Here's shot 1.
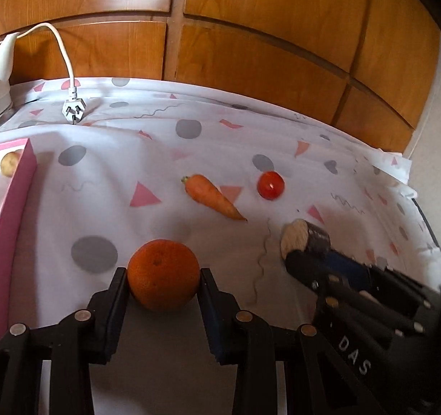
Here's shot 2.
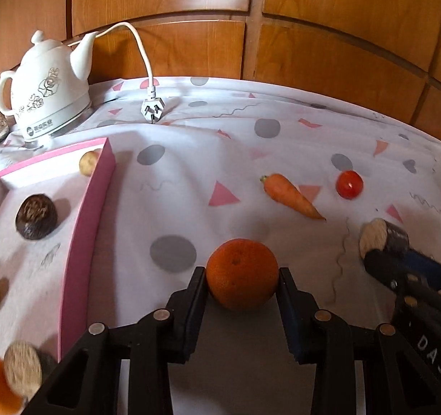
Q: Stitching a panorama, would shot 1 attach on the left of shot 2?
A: no
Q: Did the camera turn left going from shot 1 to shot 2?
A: yes
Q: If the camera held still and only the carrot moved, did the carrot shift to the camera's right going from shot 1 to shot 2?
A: yes
